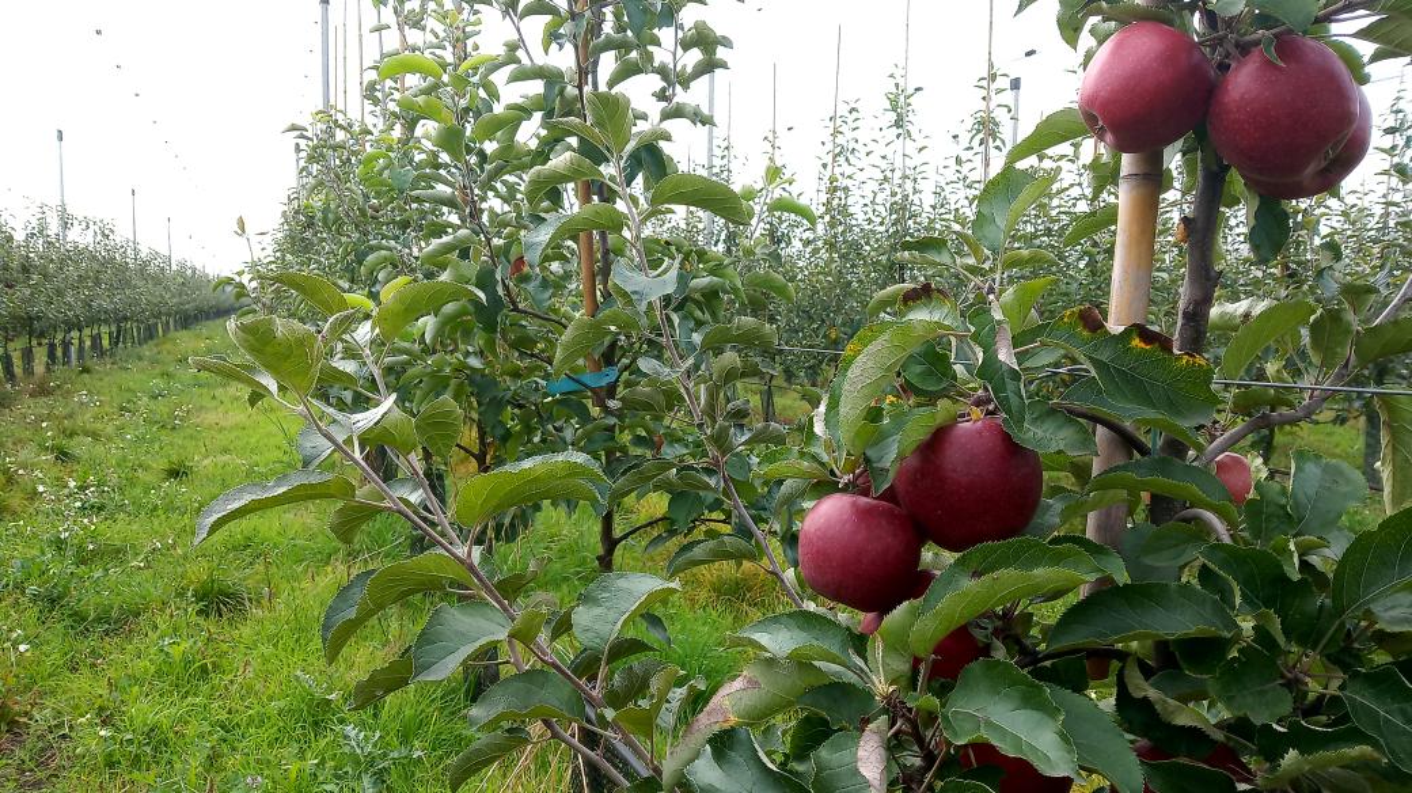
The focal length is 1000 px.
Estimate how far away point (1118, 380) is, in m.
0.52
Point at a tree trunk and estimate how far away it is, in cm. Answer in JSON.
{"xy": [1196, 293], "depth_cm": 58.2}
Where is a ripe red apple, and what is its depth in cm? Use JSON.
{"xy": [970, 484], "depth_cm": 51.7}
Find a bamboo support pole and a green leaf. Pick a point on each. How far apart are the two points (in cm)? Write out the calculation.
Bamboo support pole: pixel (1127, 303), depth ≈ 59.7 cm
Green leaf: pixel (997, 583), depth ≈ 44.3 cm
Offset across the image ≈ 18.4 cm
Depth offset = 59.7 - 44.3 = 15.4 cm
Distance = √(offset across the image² + depth offset²) = √(18.4² + 15.4²) = 24.0 cm
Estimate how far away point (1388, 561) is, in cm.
47.2
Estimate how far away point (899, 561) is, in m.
0.55
